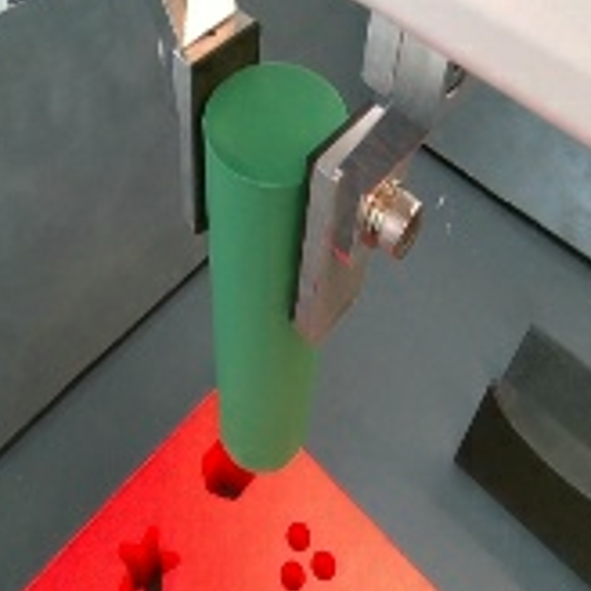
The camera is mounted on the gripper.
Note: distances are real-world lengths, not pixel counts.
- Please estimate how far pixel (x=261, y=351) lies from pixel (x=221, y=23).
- 2.5 in
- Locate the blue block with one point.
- Blue block not found
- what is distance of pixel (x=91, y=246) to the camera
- 17.8 in
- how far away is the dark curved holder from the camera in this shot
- 18.1 in
